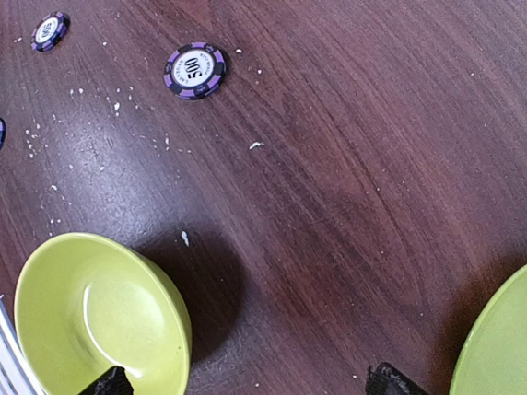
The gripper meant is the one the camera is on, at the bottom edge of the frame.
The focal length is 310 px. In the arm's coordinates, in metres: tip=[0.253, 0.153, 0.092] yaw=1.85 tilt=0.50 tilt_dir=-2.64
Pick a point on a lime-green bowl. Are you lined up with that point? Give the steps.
Lime-green bowl: pixel (98, 307)
Where the gripper would land: (267, 322)
Error right in the image ≈ -0.108 m
Error up in the image ≈ 0.006 m
Image right, in the arm's axes = (cos(yaw), sin(yaw)) = (cos(1.85), sin(1.85)) = (-0.276, 0.961)
Image up, in the arm's axes = (-sin(yaw), cos(yaw)) = (-0.961, -0.276)
Move = error right × image right + error up × image up = -0.108 × (-0.276, 0.961) + 0.006 × (-0.961, -0.276) = (0.024, -0.105) m
Goal = tip + move = (0.253, 0.153) + (0.024, -0.105) = (0.277, 0.048) m
Length of the move = √(0.024² + (-0.105)²) = 0.108 m
Lined up (within 0.02 m)? 0.108 ≥ 0.02, so no
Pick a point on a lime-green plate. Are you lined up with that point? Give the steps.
Lime-green plate: pixel (493, 384)
Where the gripper would land: (267, 322)
Error right in the image ≈ 0.158 m
Error up in the image ≈ -0.059 m
Image right, in the arm's axes = (cos(yaw), sin(yaw)) = (cos(1.85), sin(1.85)) = (-0.276, 0.961)
Image up, in the arm's axes = (-sin(yaw), cos(yaw)) = (-0.961, -0.276)
Move = error right × image right + error up × image up = 0.158 × (-0.276, 0.961) + (-0.059) × (-0.961, -0.276) = (0.013, 0.168) m
Goal = tip + move = (0.253, 0.153) + (0.013, 0.168) = (0.266, 0.321) m
Length of the move = √(0.013² + 0.168²) = 0.169 m
Lined up (within 0.02 m)? 0.169 ≥ 0.02, so no
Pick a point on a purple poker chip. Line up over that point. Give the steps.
Purple poker chip: pixel (196, 66)
Where the gripper would land: (267, 322)
Error right in the image ≈ -0.039 m
Error up in the image ≈ 0.158 m
Image right, in the arm's axes = (cos(yaw), sin(yaw)) = (cos(1.85), sin(1.85)) = (-0.276, 0.961)
Image up, in the arm's axes = (-sin(yaw), cos(yaw)) = (-0.961, -0.276)
Move = error right × image right + error up × image up = -0.039 × (-0.276, 0.961) + 0.158 × (-0.961, -0.276) = (-0.141, -0.081) m
Goal = tip + move = (0.253, 0.153) + (-0.141, -0.081) = (0.112, 0.072) m
Length of the move = √((-0.141)² + (-0.081)²) = 0.163 m
Already lined up (within 0.02 m)? 0.163 ≥ 0.02, so no
